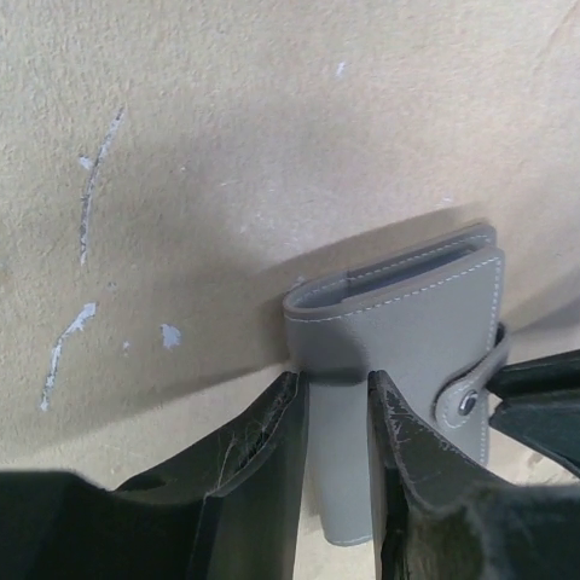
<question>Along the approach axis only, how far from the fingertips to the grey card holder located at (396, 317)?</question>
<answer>That'd be 1.7 cm.</answer>
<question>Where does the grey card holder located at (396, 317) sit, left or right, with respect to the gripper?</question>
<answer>It's right for the grey card holder located at (396, 317).</answer>
